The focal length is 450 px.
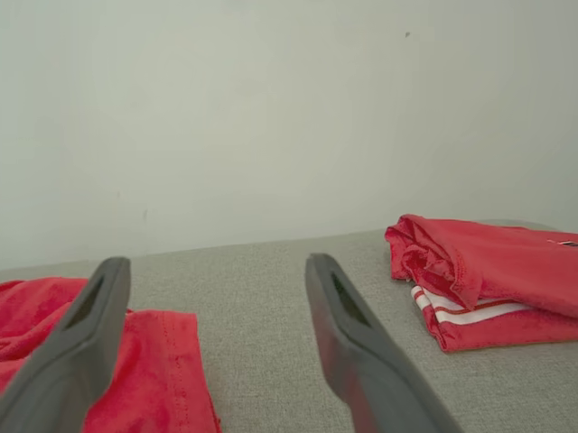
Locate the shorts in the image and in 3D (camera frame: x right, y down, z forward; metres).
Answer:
(161, 403), at (-0.065, 0.096, 0.215)

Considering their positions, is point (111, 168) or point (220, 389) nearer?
point (220, 389)

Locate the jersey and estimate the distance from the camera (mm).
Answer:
(540, 281), 339 mm

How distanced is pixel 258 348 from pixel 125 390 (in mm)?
116

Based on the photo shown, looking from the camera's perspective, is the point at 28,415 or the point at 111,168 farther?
the point at 111,168

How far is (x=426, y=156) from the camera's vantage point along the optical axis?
2.170 ft

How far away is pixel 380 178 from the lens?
0.665m

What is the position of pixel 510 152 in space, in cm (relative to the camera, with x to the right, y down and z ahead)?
(30.8, -8.8, 66.9)

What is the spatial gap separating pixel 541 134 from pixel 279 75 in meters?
0.372

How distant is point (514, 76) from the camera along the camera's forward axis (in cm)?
63.9

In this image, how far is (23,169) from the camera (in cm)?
61.8

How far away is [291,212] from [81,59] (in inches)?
14.09

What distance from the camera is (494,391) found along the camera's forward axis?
0.279 m

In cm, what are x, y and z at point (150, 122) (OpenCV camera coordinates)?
(-19.4, -13.3, 61.5)

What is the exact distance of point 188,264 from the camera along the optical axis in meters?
0.462

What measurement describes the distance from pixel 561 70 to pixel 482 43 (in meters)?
0.115

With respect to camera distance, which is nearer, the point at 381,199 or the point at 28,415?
the point at 28,415

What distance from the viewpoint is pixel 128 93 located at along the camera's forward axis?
0.601m

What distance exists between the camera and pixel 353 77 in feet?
2.036
